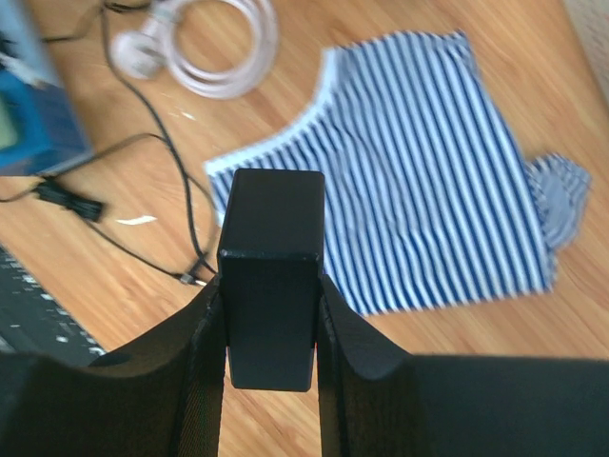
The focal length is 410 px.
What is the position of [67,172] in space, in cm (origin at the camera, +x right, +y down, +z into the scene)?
(-21.8, -5.1, 36.7)

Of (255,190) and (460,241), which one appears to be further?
(460,241)

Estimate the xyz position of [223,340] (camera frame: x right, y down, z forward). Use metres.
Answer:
(-0.020, 0.028, 0.102)

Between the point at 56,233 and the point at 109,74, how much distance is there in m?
0.154

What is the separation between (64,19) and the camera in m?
0.353

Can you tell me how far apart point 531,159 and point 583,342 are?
182 millimetres

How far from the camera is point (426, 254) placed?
0.351 metres

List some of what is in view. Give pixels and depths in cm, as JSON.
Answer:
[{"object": "black plug adapter", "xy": [270, 276], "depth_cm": 11.4}, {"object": "striped cloth", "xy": [435, 182], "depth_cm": 34.7}]

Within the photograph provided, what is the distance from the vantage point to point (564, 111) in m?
0.372

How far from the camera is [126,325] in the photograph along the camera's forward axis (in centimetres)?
38.3

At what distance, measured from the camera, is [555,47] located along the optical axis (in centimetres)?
36.6

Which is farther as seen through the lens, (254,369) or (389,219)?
(389,219)

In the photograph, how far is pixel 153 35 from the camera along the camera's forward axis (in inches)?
13.62

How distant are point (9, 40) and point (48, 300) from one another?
0.229 metres

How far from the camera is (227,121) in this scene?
1.201ft

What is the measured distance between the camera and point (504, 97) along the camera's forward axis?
0.370 metres

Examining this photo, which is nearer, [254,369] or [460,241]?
[254,369]

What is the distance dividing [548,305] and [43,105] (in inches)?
18.24
